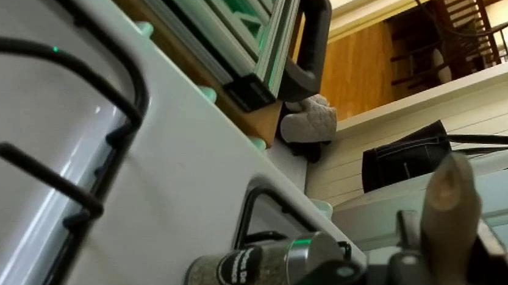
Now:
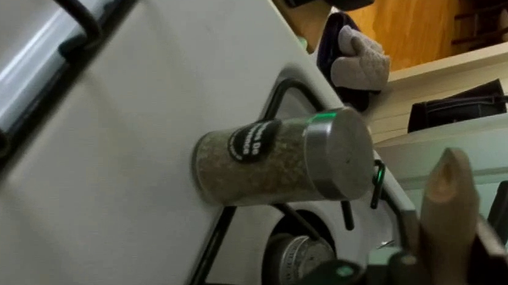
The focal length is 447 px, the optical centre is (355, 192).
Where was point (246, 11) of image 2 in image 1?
[214, 140]
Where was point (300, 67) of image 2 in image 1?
[266, 176]
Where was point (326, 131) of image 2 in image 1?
[304, 256]
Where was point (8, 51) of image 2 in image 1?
[17, 231]
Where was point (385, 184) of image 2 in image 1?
[352, 258]
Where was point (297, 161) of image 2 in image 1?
[280, 283]
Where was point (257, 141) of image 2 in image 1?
[243, 270]
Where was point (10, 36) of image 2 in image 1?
[17, 218]
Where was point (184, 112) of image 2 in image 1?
[172, 247]
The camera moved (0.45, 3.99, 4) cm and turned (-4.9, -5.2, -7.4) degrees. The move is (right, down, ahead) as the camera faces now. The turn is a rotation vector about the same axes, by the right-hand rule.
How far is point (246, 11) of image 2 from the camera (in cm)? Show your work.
In image 1: (214, 140)
Lens distortion: small
With the camera's turn undone = (214, 140) rotated by (4.9, 5.2, 7.4) degrees = (266, 87)
Shift in y = 87 − 11 = 76 px
Pixels from centre = 87 − 192 = -105 px
Depth = (focal length × move down − pixels from centre × move ahead) ÷ shift = (447 × 3.99 − (-105) × 4) ÷ 76 = (1783.53 − (-420)) ÷ 76 = 2203.53 ÷ 76 = 29.0 cm
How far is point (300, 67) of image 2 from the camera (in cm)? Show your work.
In image 1: (266, 176)
Lens distortion: small
With the camera's turn undone = (266, 176) rotated by (4.9, 5.2, 7.4) degrees = (312, 129)
Shift in y = 129 − 67 = 62 px
Pixels from centre = 129 − 192 = -63 px
Depth = (focal length × move down − pixels from centre × move ahead) ÷ shift = (447 × 3.99 − (-63) × 4) ÷ 62 = (1783.53 − (-252)) ÷ 62 = 2035.53 ÷ 62 = 32.8 cm
